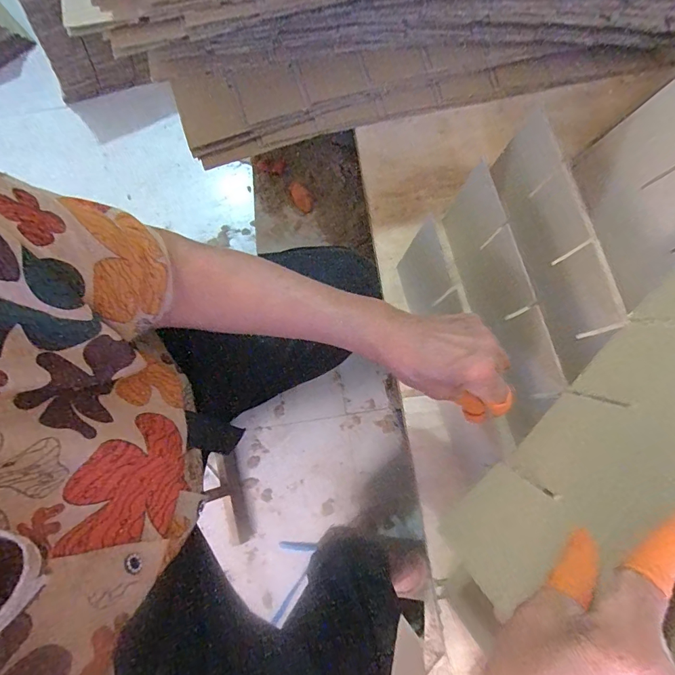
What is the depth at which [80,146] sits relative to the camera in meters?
0.899

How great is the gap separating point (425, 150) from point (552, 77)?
8.13 inches

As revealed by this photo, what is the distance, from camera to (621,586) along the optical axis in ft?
0.617

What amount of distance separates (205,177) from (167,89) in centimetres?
21.2

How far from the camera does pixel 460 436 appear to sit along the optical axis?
0.460 meters

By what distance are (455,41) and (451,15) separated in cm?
3.6

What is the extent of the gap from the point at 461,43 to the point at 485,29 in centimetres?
3.0

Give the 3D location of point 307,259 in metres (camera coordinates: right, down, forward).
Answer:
(-0.039, -0.099, 0.514)

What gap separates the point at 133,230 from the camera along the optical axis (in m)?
0.285

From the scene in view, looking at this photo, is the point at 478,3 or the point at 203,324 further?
the point at 478,3

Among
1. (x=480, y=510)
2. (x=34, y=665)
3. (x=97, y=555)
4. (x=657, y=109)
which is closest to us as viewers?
(x=34, y=665)

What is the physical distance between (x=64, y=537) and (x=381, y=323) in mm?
249

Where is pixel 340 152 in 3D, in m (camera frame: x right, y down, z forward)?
(0.004, -0.272, 0.591)

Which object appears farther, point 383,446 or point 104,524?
point 383,446

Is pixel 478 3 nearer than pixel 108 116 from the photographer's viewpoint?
Yes

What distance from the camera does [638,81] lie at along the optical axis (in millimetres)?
543

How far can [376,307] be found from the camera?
0.338m

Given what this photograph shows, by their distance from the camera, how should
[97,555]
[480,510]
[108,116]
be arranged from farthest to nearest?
1. [108,116]
2. [480,510]
3. [97,555]

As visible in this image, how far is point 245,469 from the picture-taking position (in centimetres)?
78.0

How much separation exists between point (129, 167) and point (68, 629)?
0.919m

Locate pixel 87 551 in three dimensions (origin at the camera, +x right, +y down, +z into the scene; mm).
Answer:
(-153, 131, 246)

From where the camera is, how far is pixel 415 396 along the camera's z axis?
0.473m

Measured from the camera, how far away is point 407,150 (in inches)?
21.07
